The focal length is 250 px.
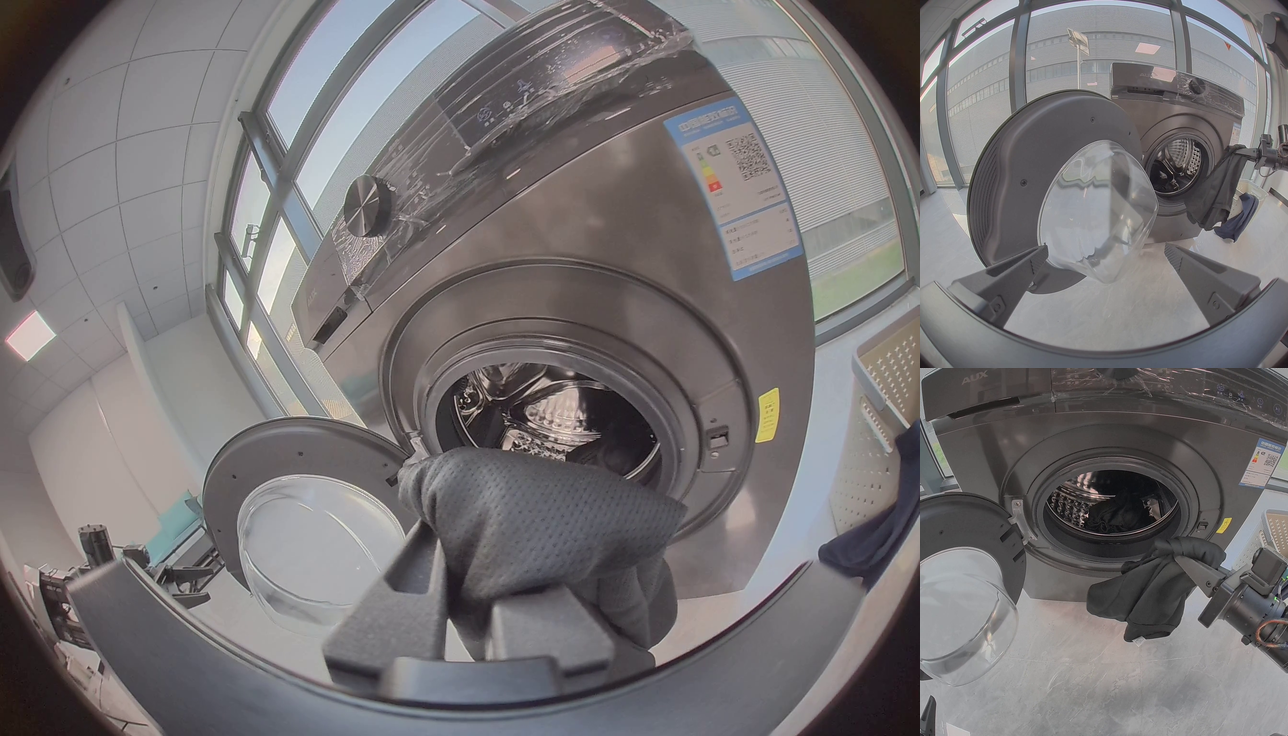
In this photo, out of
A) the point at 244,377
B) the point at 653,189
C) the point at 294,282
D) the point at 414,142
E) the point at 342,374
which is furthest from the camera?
the point at 244,377

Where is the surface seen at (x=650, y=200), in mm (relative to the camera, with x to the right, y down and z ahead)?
(117, -103, 112)

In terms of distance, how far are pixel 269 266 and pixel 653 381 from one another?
102.99 inches

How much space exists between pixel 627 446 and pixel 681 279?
0.36m

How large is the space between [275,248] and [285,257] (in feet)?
0.60

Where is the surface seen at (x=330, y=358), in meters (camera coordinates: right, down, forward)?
(-0.216, -0.013, 0.385)

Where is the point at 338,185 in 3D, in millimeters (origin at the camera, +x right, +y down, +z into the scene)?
(-685, -1016, 1113)

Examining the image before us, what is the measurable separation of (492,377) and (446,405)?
0.29 m

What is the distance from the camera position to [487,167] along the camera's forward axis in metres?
0.14

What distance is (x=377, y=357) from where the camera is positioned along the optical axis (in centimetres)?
31.7

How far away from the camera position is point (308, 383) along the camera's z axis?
2487 millimetres

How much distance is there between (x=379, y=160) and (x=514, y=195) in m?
0.14

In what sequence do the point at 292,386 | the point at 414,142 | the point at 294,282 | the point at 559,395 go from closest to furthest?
the point at 414,142, the point at 559,395, the point at 294,282, the point at 292,386

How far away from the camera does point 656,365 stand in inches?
6.57

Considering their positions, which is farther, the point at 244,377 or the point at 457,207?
the point at 244,377

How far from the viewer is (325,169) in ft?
3.59

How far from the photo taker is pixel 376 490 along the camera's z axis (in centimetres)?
35.2

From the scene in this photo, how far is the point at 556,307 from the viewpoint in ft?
0.62

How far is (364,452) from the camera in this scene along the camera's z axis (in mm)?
345

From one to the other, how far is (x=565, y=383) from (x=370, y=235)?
478 mm

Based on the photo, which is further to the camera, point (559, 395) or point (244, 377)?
point (244, 377)

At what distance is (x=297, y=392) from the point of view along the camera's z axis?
2430 mm

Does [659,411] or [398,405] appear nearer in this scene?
[659,411]
